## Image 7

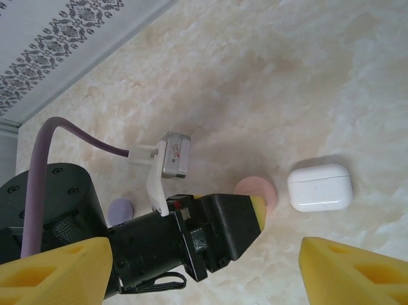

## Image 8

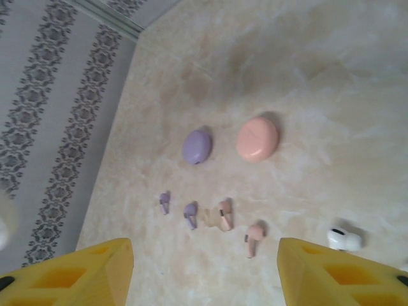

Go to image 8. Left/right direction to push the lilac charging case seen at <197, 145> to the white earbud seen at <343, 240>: right.
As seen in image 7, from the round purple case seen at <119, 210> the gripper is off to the right.
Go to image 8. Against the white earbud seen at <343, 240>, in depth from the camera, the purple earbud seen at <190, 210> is farther.
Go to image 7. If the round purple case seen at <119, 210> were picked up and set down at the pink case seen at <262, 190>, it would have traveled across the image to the right.
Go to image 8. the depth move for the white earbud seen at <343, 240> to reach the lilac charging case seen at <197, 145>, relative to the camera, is farther
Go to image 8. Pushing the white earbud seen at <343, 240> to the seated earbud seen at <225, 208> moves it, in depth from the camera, farther
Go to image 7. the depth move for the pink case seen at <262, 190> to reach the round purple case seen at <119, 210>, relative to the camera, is farther
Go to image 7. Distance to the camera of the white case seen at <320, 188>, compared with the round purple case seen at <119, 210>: closer.
